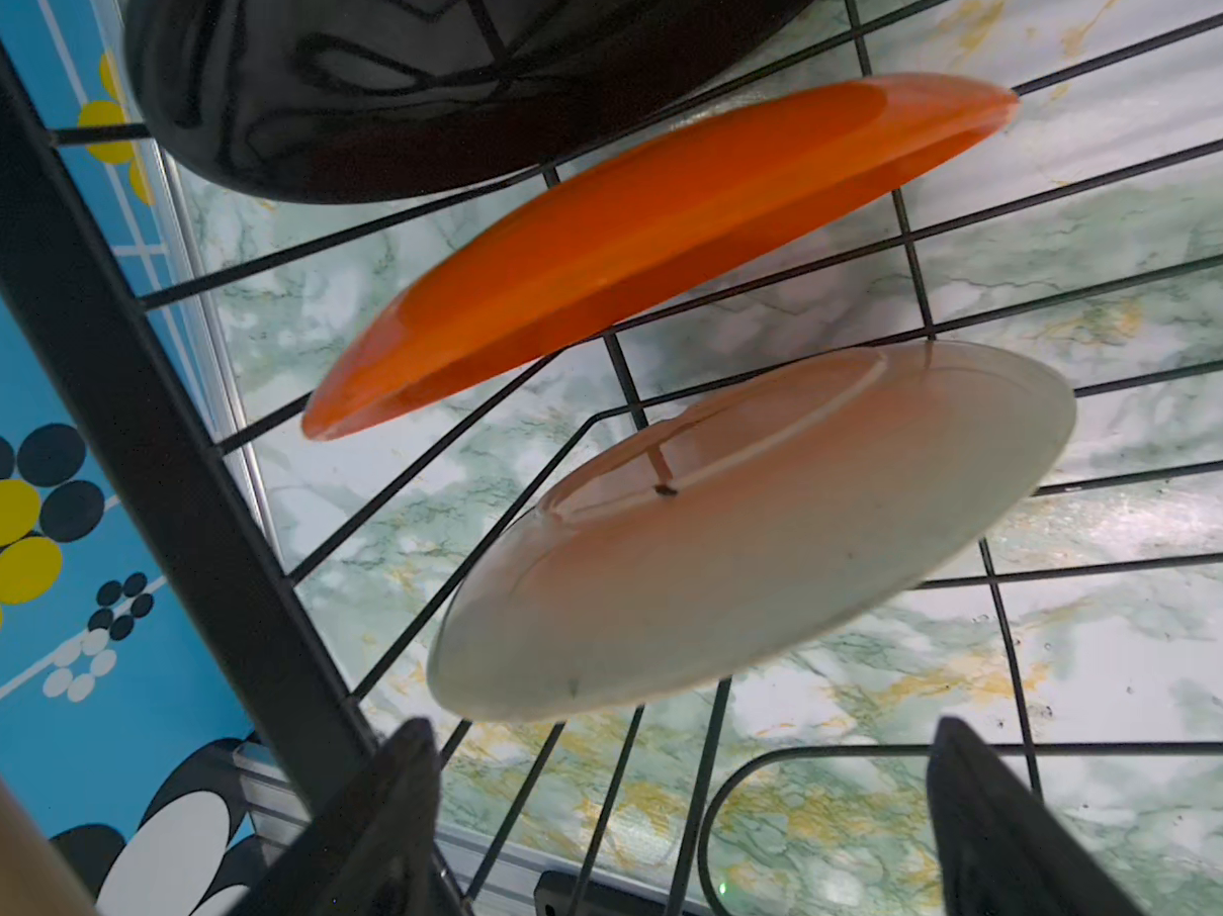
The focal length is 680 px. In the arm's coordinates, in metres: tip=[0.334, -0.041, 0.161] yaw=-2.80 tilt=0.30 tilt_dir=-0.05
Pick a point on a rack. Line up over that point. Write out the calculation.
Rack: at (65, 294)
Where the gripper would land: (795, 362)
Gap right in the picture ≈ -0.104 m
Gap up in the picture ≈ 0.053 m
Picture right, in the arm's axes = (cos(yaw), sin(yaw)) = (cos(-2.80), sin(-2.80)) = (-0.942, -0.335)
Picture up, in the arm's axes = (-sin(yaw), cos(yaw)) = (0.335, -0.942)
Move = gap right · picture right + gap up · picture up = -0.104 · (-0.942, -0.335) + 0.053 · (0.335, -0.942) = (0.116, -0.015) m
Target = tip + move = (0.334, -0.041) + (0.116, -0.015) = (0.450, -0.056) m
Length of the move = √(0.116² + (-0.015)²) = 0.117 m
Lined up to begin with (within 0.02 m)? 0.117 ≥ 0.02, so no
